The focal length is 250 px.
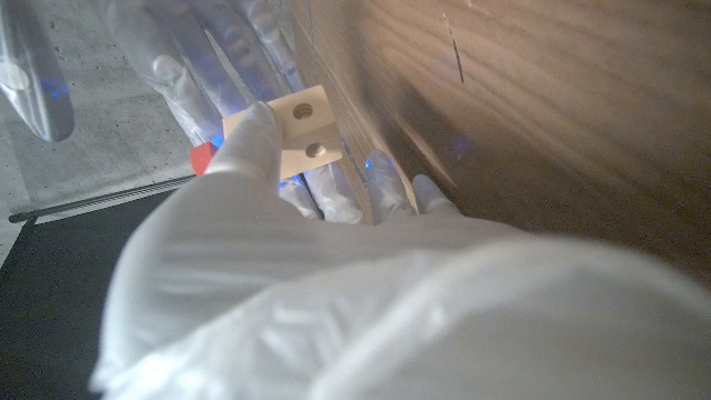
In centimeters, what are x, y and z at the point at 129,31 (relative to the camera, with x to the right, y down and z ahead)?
(-12.4, -9.1, 14.0)

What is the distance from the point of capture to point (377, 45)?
0.219 meters

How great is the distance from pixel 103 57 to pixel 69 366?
577 mm

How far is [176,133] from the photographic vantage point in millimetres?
690

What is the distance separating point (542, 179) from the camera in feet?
0.348

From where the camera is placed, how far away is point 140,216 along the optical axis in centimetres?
69.9

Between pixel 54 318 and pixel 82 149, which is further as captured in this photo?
pixel 82 149

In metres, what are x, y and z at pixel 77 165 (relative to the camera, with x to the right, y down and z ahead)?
(-0.724, -0.101, 0.656)

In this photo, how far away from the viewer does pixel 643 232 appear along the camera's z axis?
0.079m

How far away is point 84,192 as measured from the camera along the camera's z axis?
2.347ft

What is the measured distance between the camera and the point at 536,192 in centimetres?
11.0

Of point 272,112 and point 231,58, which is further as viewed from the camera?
point 231,58

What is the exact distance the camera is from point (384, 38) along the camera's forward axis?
0.204 metres

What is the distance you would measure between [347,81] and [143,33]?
0.734 ft

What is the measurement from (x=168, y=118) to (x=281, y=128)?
2.357ft

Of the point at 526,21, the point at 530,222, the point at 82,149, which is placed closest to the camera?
the point at 526,21

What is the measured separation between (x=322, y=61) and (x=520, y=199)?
0.395 meters

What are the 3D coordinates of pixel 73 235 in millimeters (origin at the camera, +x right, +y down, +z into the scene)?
(-732, 70, 656)

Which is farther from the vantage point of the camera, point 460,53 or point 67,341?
point 67,341

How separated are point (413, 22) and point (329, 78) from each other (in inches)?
10.61

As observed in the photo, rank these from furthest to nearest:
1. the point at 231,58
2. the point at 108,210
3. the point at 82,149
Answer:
the point at 108,210 → the point at 82,149 → the point at 231,58

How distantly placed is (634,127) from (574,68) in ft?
0.084

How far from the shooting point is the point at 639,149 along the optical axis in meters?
0.075
